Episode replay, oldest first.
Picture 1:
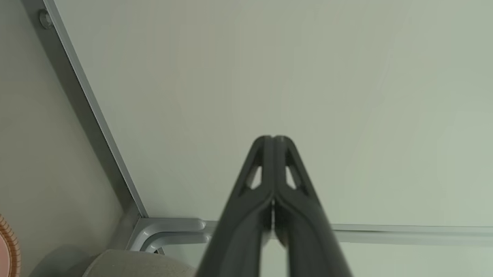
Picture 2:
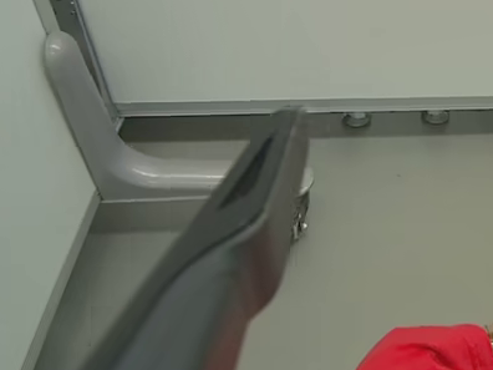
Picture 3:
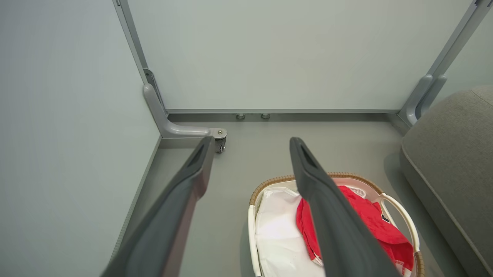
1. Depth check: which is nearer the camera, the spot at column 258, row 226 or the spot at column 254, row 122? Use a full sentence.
Between the spot at column 254, row 122 and the spot at column 258, row 226, the nearer to the camera turns out to be the spot at column 258, row 226.
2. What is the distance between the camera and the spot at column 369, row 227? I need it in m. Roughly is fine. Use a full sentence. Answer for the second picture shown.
Seen from the camera, the spot at column 369, row 227 lies at a depth of 0.68 metres.
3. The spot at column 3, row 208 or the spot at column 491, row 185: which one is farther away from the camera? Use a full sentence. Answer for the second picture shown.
Between the spot at column 3, row 208 and the spot at column 491, row 185, the more distant from the lens is the spot at column 491, row 185.
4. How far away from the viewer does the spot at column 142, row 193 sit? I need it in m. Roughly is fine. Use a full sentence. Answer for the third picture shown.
The camera is separated from the spot at column 142, row 193 by 0.54 metres.
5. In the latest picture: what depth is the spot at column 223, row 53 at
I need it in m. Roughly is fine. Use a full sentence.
The z-distance from the camera to the spot at column 223, row 53 is 0.56 metres.
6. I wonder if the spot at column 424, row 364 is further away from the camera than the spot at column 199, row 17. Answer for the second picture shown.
no
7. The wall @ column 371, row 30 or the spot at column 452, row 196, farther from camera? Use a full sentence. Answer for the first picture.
Of the wall @ column 371, row 30 and the spot at column 452, row 196, the camera is farther from the spot at column 452, row 196.
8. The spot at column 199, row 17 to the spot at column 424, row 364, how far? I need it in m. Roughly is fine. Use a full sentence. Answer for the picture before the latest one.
distance from the spot at column 199, row 17 to the spot at column 424, row 364 is roughly 0.42 metres
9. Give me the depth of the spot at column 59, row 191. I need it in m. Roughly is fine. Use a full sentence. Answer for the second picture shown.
Along the camera's viewing axis, the spot at column 59, row 191 is 0.59 metres out.
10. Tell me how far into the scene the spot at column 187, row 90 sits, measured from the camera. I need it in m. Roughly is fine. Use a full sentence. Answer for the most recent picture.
From where the picture was taken, the spot at column 187, row 90 is about 0.64 metres away.
